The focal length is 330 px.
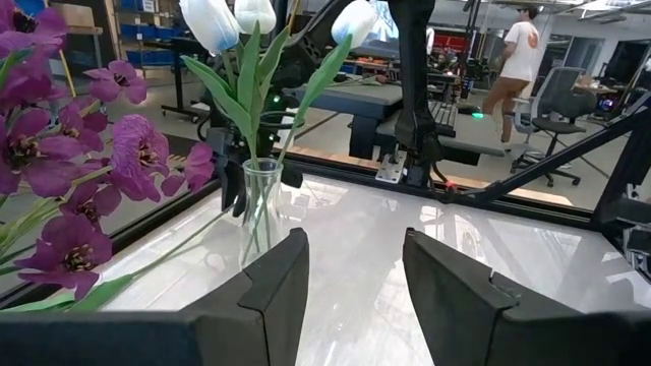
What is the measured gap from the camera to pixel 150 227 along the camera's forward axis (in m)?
0.488

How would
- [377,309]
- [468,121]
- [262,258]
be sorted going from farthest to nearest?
1. [468,121]
2. [377,309]
3. [262,258]

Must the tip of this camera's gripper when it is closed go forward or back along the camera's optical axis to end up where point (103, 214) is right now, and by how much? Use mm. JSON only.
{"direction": "forward", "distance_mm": 34}

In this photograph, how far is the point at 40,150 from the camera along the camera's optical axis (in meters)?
0.114

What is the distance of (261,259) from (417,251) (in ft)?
0.140

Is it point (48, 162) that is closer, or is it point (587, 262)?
point (48, 162)

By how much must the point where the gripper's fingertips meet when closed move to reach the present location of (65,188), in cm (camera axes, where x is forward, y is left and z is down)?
(0.8, 10.5, -1.8)

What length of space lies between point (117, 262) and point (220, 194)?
0.221 meters

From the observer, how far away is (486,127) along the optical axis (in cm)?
111.6

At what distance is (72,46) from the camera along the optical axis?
10.830ft

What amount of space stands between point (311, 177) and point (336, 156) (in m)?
0.152

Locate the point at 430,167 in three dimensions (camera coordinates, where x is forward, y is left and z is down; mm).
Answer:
(694, -215, -40)

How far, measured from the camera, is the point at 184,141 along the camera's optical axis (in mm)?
3303

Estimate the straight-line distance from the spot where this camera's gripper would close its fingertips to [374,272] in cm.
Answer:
35.9

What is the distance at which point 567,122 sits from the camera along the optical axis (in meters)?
3.404

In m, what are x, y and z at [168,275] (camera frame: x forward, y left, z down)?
(0.409, 0.200, 0.111)

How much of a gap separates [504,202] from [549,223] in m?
0.090

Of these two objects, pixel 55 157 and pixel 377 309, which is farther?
pixel 377 309

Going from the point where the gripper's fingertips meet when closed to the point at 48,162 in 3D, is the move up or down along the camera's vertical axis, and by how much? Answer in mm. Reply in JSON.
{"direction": "up", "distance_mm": 28}

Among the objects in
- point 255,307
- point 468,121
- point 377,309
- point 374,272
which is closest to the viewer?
point 255,307

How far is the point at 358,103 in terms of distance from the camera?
0.975 meters

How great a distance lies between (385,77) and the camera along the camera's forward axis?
51.60 inches

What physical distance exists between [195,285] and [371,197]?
1.244 feet

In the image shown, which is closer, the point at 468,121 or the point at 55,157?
the point at 55,157

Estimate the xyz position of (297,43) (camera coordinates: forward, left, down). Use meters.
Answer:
(0.482, 0.045, -0.210)

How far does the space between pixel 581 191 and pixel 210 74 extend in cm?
374.5

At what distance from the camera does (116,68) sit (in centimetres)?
22.1
